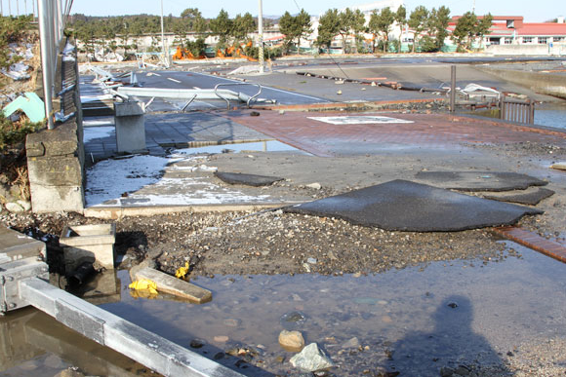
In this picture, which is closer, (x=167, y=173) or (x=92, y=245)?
(x=92, y=245)

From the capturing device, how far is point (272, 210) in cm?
671

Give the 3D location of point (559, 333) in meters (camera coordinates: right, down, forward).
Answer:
(1.89, 0.99, 4.05)

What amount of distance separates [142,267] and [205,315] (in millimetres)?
990

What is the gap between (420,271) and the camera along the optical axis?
5225 mm

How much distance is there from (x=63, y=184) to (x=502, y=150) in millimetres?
8074

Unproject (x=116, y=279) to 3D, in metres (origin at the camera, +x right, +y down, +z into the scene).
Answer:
(-1.46, 0.80, 5.20)

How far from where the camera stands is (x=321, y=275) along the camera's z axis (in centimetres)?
517

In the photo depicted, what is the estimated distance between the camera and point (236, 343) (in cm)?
399

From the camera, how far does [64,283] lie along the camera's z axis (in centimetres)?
508

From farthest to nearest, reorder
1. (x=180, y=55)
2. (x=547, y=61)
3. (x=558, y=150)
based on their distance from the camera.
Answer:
1. (x=180, y=55)
2. (x=547, y=61)
3. (x=558, y=150)

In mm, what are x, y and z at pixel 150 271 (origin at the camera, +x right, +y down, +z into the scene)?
(-1123, 704, 5021)

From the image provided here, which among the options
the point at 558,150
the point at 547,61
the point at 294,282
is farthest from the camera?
the point at 547,61

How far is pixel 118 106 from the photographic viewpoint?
975 cm

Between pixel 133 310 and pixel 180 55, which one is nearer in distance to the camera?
pixel 133 310

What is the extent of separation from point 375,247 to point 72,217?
316 centimetres

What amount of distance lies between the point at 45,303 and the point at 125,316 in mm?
584

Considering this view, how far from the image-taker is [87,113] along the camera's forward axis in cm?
1144

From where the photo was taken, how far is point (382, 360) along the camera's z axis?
3731mm

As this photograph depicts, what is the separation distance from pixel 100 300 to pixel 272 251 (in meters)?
1.64

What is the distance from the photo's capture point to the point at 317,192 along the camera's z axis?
300 inches

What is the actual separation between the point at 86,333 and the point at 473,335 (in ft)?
8.55

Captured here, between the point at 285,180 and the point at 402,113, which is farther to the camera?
the point at 402,113
